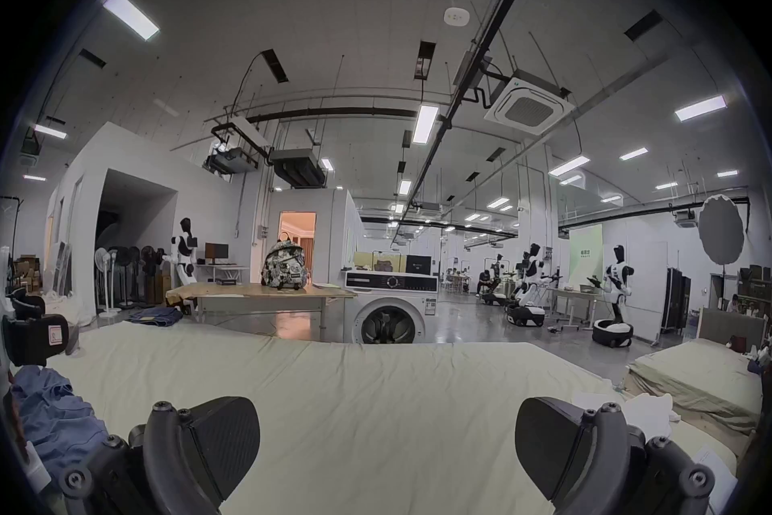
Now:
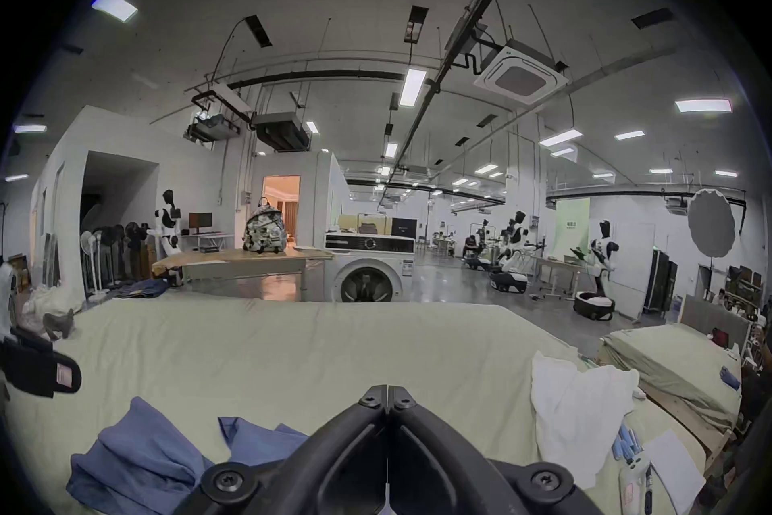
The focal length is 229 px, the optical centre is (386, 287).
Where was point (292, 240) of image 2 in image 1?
[310, 277]
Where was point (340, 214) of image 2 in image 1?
[355, 251]
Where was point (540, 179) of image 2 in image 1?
[551, 209]
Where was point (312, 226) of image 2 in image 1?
[328, 262]
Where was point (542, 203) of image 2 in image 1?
[554, 234]
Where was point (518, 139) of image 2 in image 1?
[528, 171]
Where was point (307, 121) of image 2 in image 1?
[323, 159]
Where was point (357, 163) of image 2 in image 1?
[371, 201]
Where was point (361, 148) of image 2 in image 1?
[374, 186]
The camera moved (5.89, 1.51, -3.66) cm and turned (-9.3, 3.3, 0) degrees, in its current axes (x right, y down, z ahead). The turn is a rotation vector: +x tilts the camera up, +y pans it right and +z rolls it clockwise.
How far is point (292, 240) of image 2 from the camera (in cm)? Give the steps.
Match in image 1: (310, 277)
Lens distortion: small
Without the rotation = (310, 277) rotated by (9.3, -3.3, 0) degrees = (293, 239)
Disparity in x = 293 − 292 = 1 px, too small to triangulate
Depth ≈ 621.8 cm
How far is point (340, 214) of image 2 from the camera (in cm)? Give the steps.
Match in image 1: (355, 251)
Lens distortion: small
Without the rotation = (355, 251) rotated by (9.3, -3.3, 0) degrees = (340, 211)
Disparity in y = 211 − 214 = -3 px, too small to triangulate
Depth ≈ 756.3 cm
